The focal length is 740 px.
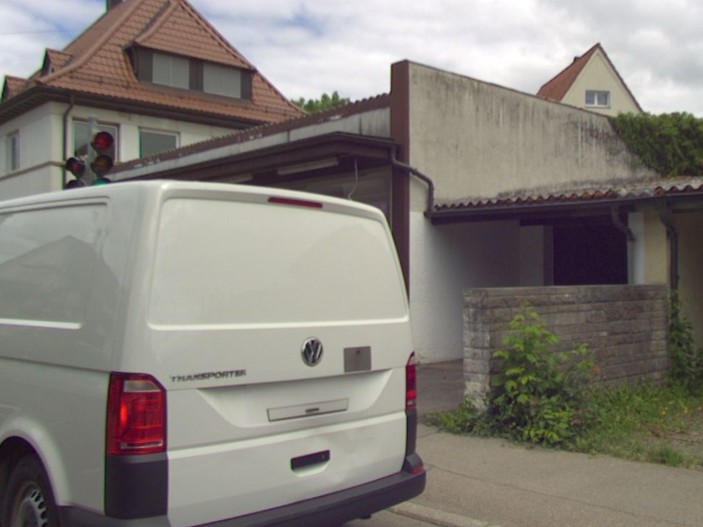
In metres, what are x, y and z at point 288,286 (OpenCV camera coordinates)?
(-0.20, 0.07, 2.48)

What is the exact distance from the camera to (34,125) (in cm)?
2415

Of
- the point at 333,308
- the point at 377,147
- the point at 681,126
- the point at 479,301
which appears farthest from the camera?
the point at 681,126

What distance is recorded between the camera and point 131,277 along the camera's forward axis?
2956 mm

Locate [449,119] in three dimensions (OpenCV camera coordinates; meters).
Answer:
(1.55, -2.19, 11.46)

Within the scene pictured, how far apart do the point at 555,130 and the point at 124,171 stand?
15.6 meters

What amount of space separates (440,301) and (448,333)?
0.13 metres

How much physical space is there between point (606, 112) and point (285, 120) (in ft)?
51.5

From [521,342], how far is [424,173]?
7.96m

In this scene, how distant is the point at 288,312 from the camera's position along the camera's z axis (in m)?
2.40

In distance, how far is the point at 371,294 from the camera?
2.69 meters

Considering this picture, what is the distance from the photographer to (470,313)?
303cm

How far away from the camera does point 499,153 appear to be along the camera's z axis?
12.3 m

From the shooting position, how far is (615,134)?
14.5 metres

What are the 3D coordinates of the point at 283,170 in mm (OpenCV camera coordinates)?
(-997, -1390, 11410)

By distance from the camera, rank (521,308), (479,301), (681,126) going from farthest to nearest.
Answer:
(681,126), (521,308), (479,301)

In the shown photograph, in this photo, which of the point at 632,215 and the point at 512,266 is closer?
the point at 512,266

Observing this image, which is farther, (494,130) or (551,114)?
(551,114)

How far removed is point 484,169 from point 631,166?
476 cm

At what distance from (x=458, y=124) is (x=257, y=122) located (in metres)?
16.9

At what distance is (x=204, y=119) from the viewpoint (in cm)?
2575

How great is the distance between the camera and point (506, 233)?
11.4ft
